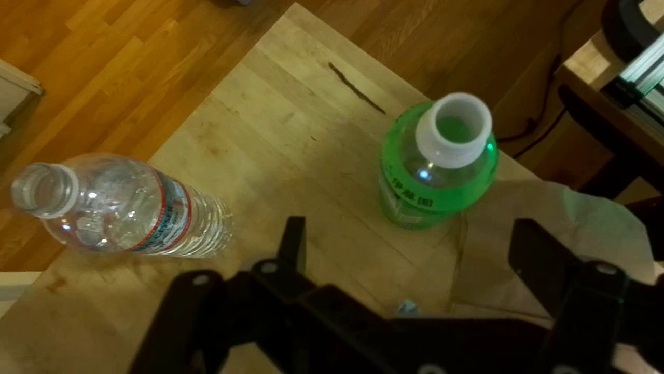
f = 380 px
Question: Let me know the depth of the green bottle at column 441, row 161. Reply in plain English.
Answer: Seen from the camera, the green bottle at column 441, row 161 lies at a depth of 175 mm.

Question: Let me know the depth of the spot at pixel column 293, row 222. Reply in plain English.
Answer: Seen from the camera, the spot at pixel column 293, row 222 lies at a depth of 147 mm.

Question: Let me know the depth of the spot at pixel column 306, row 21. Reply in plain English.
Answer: Seen from the camera, the spot at pixel column 306, row 21 lies at a depth of 410 mm.

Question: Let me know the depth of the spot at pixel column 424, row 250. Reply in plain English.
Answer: Seen from the camera, the spot at pixel column 424, row 250 lies at a depth of 349 mm.

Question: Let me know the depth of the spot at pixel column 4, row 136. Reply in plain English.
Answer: Seen from the camera, the spot at pixel column 4, row 136 lies at a depth of 1469 mm.

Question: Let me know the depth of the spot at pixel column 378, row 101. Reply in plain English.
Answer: Seen from the camera, the spot at pixel column 378, row 101 lies at a depth of 381 mm.

